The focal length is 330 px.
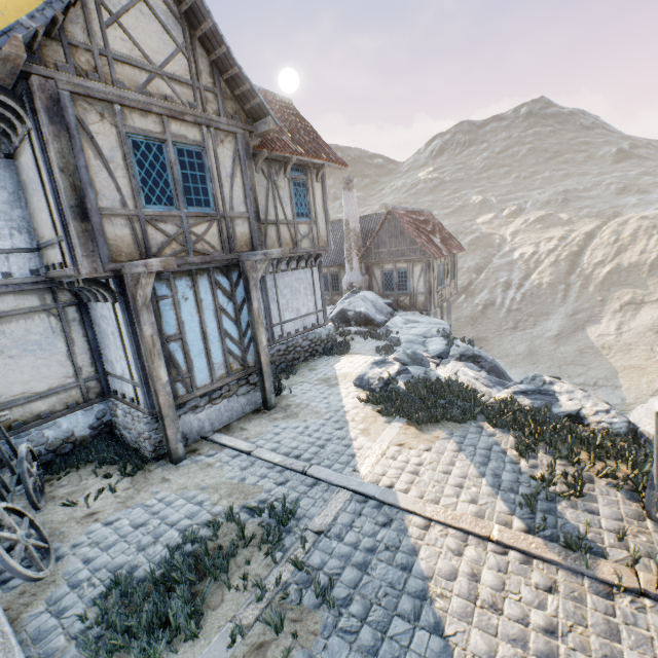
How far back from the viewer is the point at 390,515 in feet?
16.3

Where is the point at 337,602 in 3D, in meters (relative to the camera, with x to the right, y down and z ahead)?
(0.10, 3.17, 3.80)

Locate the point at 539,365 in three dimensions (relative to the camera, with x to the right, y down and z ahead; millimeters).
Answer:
(19881, 3451, 31109)

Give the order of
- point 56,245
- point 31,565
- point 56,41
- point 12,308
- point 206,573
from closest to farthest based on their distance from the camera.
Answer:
point 206,573 → point 31,565 → point 56,41 → point 56,245 → point 12,308

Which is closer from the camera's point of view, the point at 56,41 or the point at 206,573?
the point at 206,573

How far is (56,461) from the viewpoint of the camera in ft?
22.8

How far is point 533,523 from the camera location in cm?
456

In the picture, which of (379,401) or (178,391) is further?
(379,401)

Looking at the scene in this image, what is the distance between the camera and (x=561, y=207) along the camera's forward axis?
57.7m

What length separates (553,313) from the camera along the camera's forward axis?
3675cm

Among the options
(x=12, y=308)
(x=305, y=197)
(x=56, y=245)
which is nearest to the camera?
(x=56, y=245)

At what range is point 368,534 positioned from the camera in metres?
4.68

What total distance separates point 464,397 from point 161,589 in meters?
6.61

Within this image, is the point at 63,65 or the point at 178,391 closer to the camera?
the point at 63,65

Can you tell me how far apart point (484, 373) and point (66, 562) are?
9.52m

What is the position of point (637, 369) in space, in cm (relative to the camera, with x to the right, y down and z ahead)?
(2512, 330, 2675)

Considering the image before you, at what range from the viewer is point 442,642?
3.33 m

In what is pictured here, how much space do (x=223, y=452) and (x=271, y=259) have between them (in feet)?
20.2

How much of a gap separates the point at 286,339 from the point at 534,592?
9.43m

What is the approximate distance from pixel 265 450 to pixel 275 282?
613 cm

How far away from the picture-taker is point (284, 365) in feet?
38.3

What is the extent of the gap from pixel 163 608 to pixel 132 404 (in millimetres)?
4565

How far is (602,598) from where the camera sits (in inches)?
140
